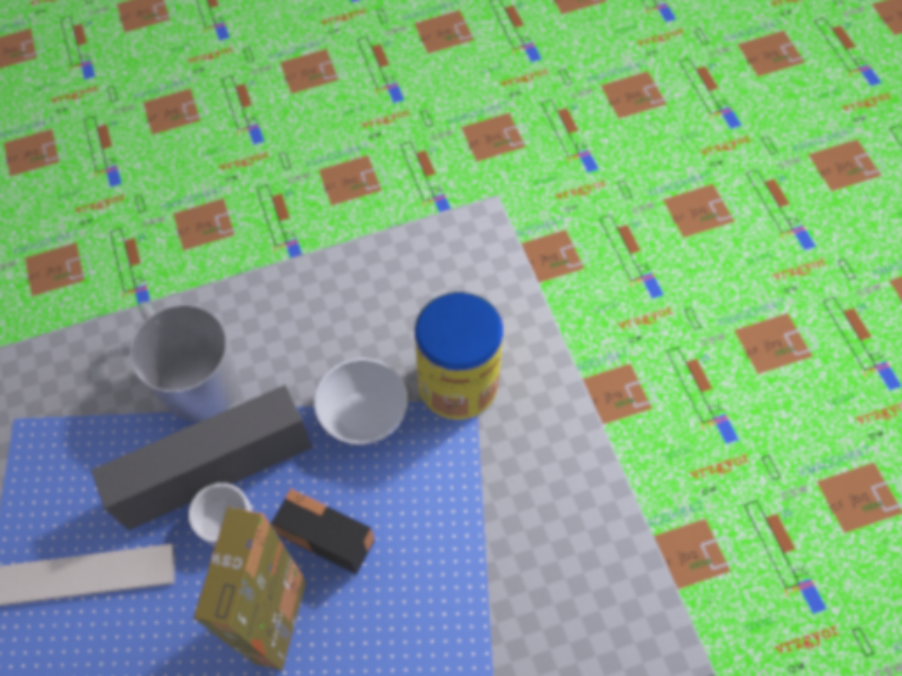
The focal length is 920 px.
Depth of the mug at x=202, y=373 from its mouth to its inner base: 7.4 cm
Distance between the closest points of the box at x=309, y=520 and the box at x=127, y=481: 4.2 cm
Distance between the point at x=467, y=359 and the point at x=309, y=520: 18.8 cm
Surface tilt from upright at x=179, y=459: 90 deg
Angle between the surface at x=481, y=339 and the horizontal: 0 deg
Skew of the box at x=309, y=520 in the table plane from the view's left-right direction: 26 deg
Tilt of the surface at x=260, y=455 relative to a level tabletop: 90 deg
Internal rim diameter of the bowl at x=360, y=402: 7.9 cm
